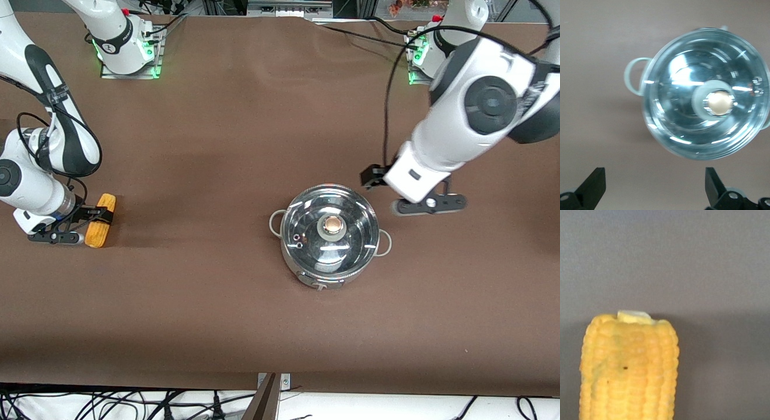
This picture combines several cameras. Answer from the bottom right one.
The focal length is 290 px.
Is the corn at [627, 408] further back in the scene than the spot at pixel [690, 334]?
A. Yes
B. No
B.
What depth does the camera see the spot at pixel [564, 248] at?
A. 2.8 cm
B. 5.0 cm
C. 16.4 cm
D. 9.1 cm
C.
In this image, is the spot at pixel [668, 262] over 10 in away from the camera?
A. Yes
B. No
B.
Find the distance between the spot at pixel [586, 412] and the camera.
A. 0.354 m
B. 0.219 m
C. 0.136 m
C.
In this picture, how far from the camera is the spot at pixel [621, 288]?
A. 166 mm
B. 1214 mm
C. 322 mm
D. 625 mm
A.
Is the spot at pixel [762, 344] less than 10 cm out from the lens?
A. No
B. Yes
A.
